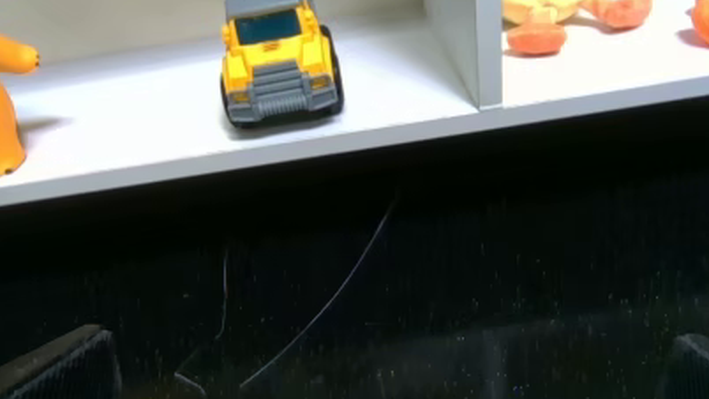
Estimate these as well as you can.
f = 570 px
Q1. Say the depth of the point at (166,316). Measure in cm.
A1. 34.1 cm.

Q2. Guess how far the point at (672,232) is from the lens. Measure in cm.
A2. Somewhere near 34.4 cm.

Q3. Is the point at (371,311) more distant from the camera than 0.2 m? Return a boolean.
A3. true

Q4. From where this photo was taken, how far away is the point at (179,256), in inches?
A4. Estimated at 15.3 in.

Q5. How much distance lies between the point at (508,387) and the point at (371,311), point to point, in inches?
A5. Straight line: 3.4 in.

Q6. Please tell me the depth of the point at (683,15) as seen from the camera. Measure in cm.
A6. Roughly 35.3 cm.

